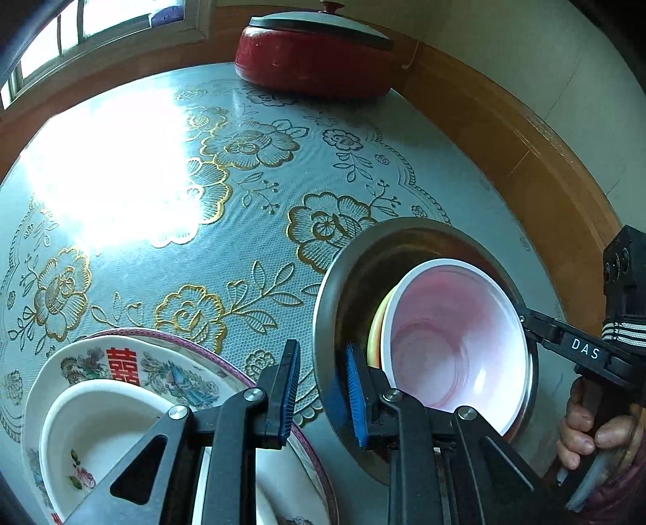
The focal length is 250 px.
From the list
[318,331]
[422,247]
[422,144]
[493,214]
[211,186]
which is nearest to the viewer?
[318,331]

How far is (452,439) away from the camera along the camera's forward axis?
6.1cm

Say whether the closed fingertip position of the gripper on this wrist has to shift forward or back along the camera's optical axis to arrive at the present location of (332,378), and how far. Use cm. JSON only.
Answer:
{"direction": "back", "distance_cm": 2.6}

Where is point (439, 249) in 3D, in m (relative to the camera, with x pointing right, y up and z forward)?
(0.085, 0.022, 0.162)

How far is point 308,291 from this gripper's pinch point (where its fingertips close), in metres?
0.06

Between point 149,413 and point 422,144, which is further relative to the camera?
point 422,144

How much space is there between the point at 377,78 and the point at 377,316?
0.44 m

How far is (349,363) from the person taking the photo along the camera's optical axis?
104mm

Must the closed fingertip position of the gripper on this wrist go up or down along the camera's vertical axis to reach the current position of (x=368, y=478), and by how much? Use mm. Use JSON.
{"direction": "down", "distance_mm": 98}

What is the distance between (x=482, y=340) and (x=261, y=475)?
0.16 m

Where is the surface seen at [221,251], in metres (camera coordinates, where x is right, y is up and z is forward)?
(-0.076, 0.023, 0.179)

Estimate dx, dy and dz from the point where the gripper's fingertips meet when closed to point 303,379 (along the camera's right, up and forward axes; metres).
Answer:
(-0.011, -0.029, 0.020)

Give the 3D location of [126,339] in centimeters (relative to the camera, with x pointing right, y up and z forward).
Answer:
(-9.8, -2.9, 9.5)

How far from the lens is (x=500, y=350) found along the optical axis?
0.13 metres

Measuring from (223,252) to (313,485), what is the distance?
0.17 metres

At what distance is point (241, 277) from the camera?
0.568ft

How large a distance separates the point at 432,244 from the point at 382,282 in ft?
0.17

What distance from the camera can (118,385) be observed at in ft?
0.28

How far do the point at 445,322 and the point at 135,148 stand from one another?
1.263 ft

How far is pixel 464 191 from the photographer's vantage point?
0.30 metres

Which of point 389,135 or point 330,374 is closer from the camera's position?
point 330,374

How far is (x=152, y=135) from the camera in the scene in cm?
23.0

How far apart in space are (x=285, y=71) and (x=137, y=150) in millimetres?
261

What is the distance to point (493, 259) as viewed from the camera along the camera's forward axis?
16.2 cm

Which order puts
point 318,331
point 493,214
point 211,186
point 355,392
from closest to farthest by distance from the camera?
point 355,392 → point 318,331 → point 211,186 → point 493,214

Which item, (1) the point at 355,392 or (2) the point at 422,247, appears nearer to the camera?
(1) the point at 355,392

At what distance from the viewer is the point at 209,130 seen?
25.1 cm
